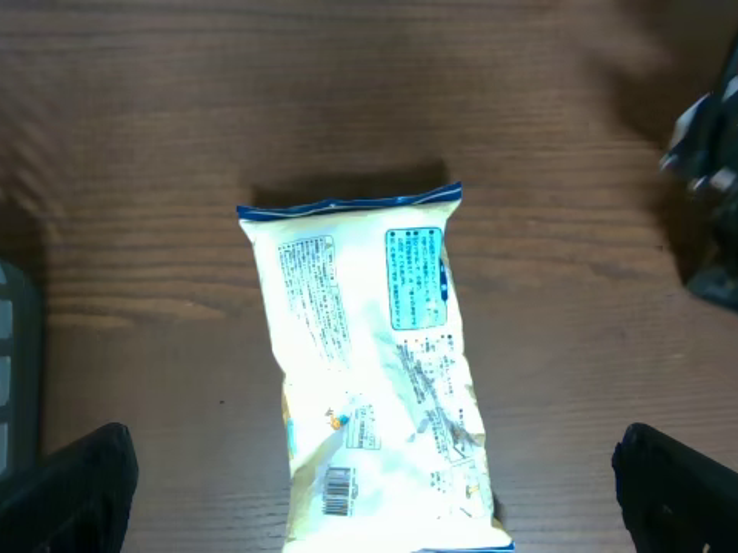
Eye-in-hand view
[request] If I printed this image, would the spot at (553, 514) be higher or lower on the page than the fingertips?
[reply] Lower.
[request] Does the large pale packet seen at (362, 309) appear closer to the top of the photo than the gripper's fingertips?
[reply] Yes.
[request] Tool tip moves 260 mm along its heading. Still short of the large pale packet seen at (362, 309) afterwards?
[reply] No.
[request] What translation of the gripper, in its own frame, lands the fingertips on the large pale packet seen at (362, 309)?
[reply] 5 mm left, 69 mm down, 176 mm forward.
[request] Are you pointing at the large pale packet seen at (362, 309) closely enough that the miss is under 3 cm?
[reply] No.
